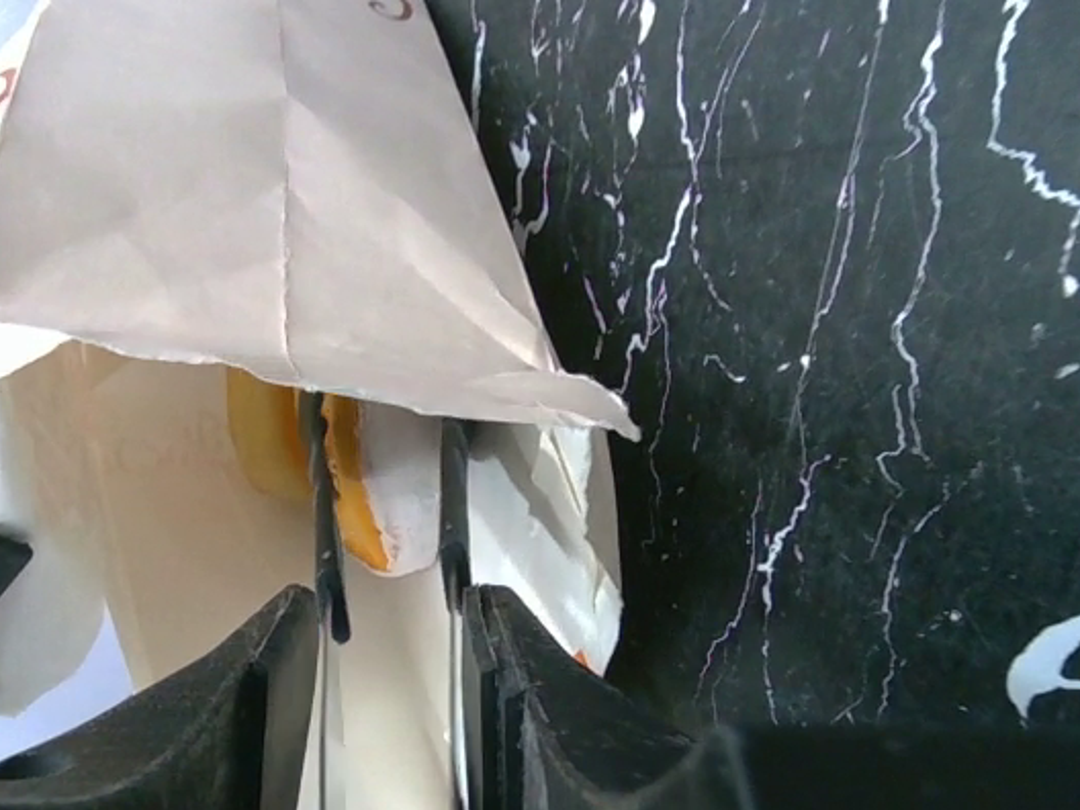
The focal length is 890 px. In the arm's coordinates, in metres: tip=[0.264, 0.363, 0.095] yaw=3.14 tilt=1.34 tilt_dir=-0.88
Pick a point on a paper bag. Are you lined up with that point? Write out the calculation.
Paper bag: at (191, 199)
Where the gripper would land, going straight down: (757, 579)
Offset right in the image ≈ -0.028 m
Offset up in the image ≈ 0.072 m
Image right, in the arm's axes = (cos(yaw), sin(yaw)) = (cos(3.14), sin(3.14)) = (-1.000, 0.002)
Image up, in the arm's axes = (-sin(yaw), cos(yaw)) = (-0.002, -1.000)
Move = offset right × image right + offset up × image up = -0.028 × (-1.000, 0.002) + 0.072 × (-0.002, -1.000) = (0.028, -0.072) m
Goal = tip + move = (0.264, 0.363) + (0.028, -0.072) = (0.292, 0.291) m
Distance to move = √(0.028² + (-0.072)²) = 0.077 m
Lined up (within 0.02 m)? 0.077 ≥ 0.02, so no
